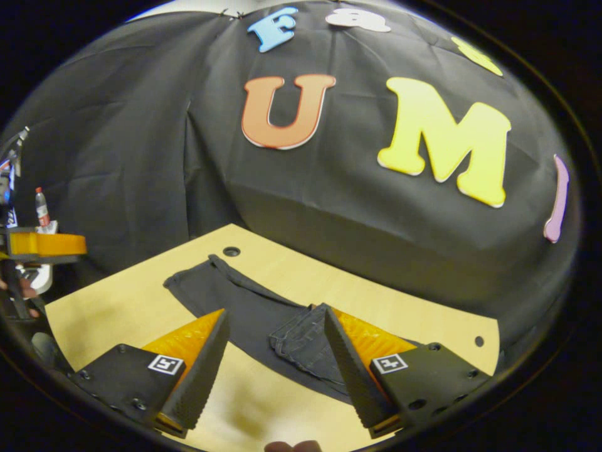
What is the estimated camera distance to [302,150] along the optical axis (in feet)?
1.74

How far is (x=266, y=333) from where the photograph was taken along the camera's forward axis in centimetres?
32.9

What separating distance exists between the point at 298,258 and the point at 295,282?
0.411 feet

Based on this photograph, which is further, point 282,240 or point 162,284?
point 282,240

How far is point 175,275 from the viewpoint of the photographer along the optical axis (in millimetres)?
400

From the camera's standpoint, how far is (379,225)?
501mm

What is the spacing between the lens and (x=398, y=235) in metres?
0.49

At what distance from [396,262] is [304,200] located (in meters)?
0.33

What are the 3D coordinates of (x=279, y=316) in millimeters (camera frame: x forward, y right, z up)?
(379, -39, -212)

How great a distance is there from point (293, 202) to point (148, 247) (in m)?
0.75

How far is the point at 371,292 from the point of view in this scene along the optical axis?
52.2cm

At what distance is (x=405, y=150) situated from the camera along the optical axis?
16.43 inches

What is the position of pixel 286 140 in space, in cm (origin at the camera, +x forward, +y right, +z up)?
(52.8, -3.6, 27.6)

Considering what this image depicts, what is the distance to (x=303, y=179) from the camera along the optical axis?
0.55 m

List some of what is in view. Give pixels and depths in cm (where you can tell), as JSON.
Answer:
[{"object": "table", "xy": [125, 307], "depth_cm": 27.3}, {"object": "jeans", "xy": [251, 307], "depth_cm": 38.5}, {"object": "bottle", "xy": [41, 207]}]

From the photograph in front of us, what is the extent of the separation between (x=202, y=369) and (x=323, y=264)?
0.57 meters

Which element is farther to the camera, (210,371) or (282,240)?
(282,240)

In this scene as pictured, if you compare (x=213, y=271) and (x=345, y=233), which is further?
(x=345, y=233)
